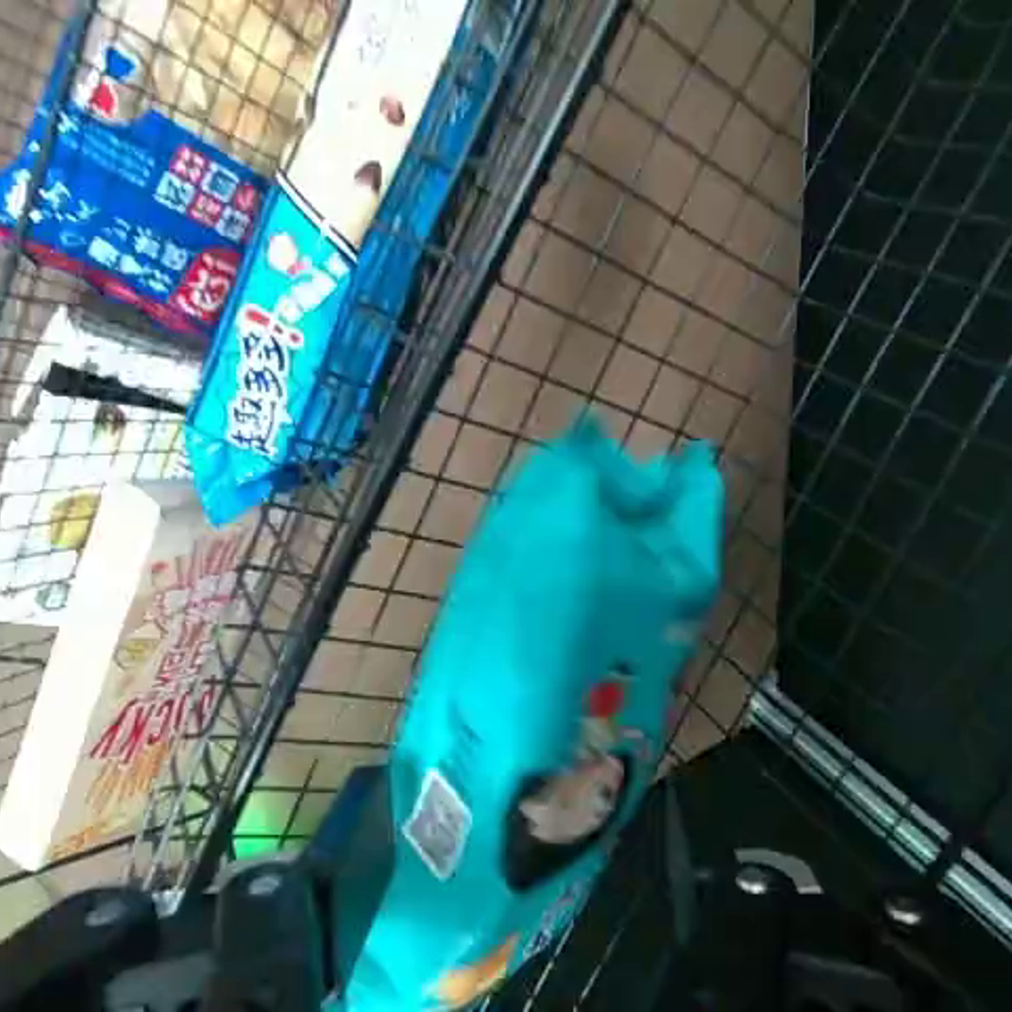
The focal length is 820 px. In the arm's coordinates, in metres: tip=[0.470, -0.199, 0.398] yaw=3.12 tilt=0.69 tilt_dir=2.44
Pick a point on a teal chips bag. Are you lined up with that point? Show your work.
Teal chips bag: pixel (561, 633)
Where the gripper would land, going straight down: (531, 795)
Gap right in the picture ~ 0.003 m
Gap up in the picture ~ 0.042 m
Picture right, in the arm's axes = (cos(yaw), sin(yaw)) = (cos(3.12), sin(3.12)) = (-1.000, 0.022)
Picture up, in the arm's axes = (-sin(yaw), cos(yaw)) = (-0.022, -1.000)
Move = gap right * picture right + gap up * picture up = 0.003 * (-1.000, 0.022) + 0.042 * (-0.022, -1.000) = (-0.004, -0.042) m
New position = tip + move = (0.470, -0.199) + (-0.004, -0.042) = (0.466, -0.241) m
Distance to move = sqrt((-0.004)**2 + (-0.042)**2) = 0.042 m
Lined up (within 0.02 m)? 0.042 >= 0.02, so no
